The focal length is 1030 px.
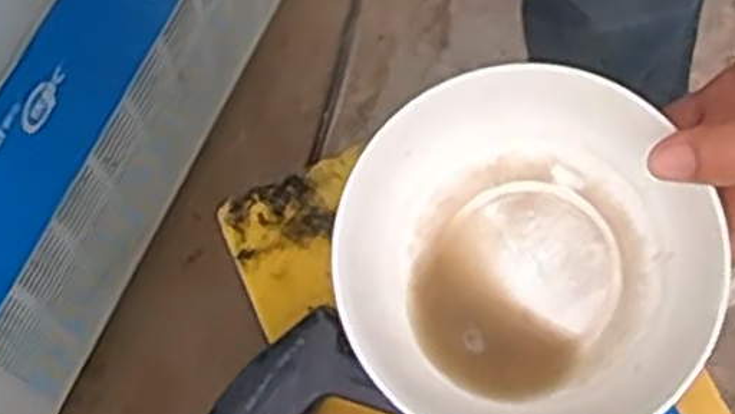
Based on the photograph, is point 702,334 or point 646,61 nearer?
point 702,334

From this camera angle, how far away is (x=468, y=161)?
0.440 meters

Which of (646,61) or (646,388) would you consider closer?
(646,388)

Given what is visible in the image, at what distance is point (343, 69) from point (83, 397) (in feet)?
1.505

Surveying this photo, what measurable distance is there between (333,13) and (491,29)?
0.186 metres

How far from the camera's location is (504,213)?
1.455ft

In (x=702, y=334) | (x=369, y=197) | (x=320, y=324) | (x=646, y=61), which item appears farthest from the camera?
(x=646, y=61)

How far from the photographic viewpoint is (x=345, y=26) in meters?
1.201

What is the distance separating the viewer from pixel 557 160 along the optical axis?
436 millimetres

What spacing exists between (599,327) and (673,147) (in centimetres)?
9.4

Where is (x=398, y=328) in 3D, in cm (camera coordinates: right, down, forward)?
(1.2, 4.8, 41.5)

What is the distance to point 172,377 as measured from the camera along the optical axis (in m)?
1.072

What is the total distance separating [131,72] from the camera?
2.543 ft

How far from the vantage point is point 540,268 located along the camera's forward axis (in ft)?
1.423

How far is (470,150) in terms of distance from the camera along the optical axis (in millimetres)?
433

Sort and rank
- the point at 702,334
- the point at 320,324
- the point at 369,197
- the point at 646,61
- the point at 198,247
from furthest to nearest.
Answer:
the point at 198,247, the point at 646,61, the point at 320,324, the point at 369,197, the point at 702,334

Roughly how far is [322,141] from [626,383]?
31.17 inches

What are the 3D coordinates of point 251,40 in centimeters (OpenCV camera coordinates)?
(-12.4, -17.9, 110.8)

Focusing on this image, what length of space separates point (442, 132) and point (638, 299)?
104mm

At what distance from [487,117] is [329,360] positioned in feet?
0.732

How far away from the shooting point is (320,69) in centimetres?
119.1

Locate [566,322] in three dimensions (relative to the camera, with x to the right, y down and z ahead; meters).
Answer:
(0.082, 0.047, 0.428)

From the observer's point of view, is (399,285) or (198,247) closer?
(399,285)
